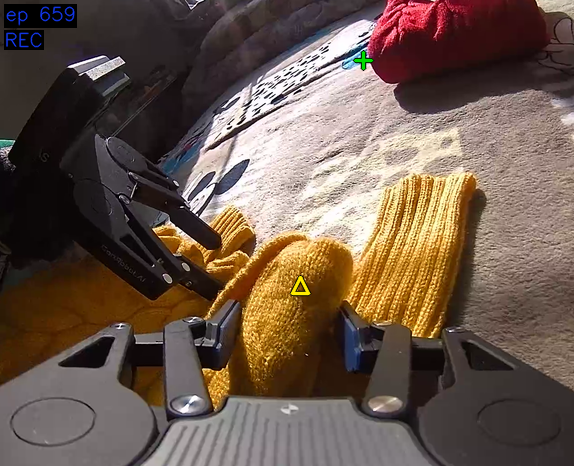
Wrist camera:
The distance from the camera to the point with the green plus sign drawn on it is 47.0 cm.
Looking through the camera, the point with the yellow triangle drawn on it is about 13.1 cm away.
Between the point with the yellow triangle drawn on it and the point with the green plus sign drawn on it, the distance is 46.3 cm.
